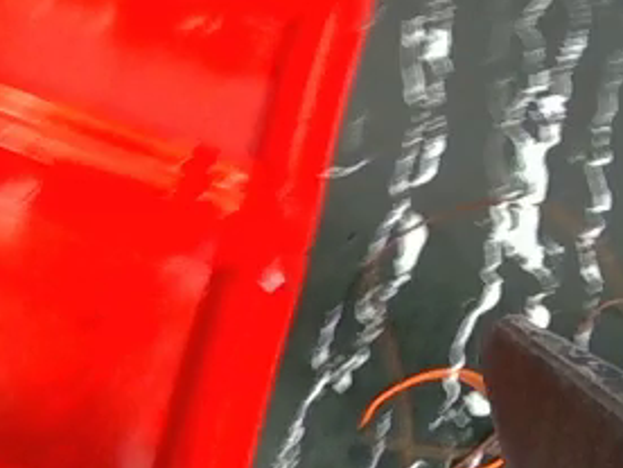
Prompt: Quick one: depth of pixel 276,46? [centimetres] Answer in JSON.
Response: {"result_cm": 39.8}

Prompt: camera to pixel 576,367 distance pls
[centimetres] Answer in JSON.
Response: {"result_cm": 12.3}

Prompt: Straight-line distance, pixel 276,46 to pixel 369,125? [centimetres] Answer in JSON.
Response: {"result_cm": 5.6}

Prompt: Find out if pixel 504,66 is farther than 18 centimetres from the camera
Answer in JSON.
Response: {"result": true}

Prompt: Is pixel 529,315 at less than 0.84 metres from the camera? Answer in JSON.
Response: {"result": true}

